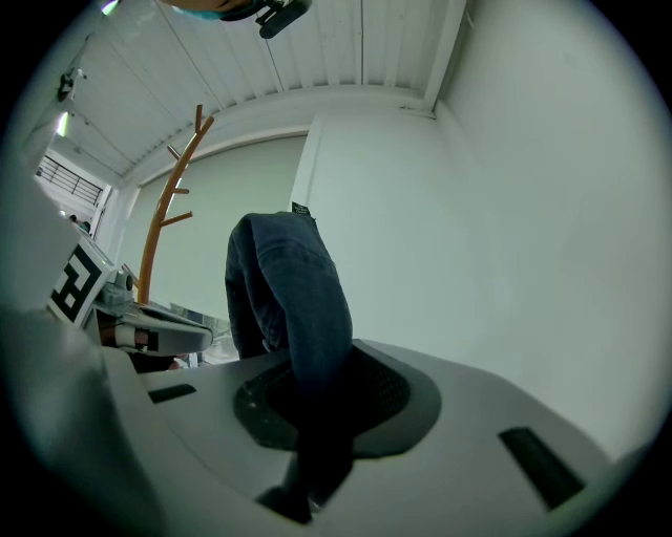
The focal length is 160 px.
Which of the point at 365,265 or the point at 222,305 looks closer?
the point at 365,265

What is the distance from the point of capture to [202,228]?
114.3 cm

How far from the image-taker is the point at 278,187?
1138 mm

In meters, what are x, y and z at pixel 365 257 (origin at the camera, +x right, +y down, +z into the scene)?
(0.130, -0.029, 0.740)

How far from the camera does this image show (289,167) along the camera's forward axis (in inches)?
46.12

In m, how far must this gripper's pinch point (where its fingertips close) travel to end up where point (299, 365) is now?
0.03

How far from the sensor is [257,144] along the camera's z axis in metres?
1.28

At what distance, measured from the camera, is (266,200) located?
44.19 inches

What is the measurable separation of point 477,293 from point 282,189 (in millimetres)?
1426

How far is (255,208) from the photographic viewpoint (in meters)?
1.12

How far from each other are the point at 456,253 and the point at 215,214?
1.77m

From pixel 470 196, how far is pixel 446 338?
77.8cm

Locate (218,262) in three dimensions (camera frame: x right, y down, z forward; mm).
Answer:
(-921, -6, 1058)

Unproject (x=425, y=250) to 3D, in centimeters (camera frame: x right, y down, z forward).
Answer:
(43.1, -6.6, 72.3)

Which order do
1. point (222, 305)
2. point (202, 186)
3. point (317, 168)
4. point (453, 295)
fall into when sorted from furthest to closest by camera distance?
point (202, 186), point (222, 305), point (317, 168), point (453, 295)

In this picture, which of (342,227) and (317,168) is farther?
(317,168)

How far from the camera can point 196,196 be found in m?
1.23

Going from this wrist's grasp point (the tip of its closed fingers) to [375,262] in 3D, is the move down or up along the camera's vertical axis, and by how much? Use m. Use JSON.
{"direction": "up", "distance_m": 0.057}

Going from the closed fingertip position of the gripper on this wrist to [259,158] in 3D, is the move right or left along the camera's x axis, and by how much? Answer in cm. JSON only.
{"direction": "left", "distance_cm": 72.2}

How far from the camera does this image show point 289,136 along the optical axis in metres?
1.25

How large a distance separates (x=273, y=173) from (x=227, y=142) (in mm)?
882

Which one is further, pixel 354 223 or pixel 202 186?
pixel 202 186

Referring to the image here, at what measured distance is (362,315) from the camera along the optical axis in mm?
684

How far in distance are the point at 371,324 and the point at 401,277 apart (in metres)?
0.26

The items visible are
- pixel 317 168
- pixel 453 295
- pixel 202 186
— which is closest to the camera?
pixel 453 295

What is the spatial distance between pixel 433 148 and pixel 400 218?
0.68 m

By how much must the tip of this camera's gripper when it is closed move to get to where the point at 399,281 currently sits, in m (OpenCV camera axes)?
(0.289, 0.030, 0.596)
